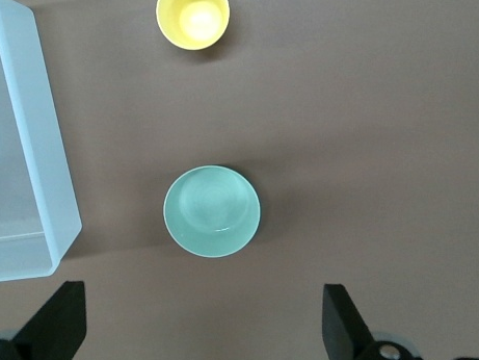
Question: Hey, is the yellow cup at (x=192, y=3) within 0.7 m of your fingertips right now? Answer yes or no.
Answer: Yes

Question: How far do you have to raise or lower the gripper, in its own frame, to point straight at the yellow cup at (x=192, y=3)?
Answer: 0.191 m up

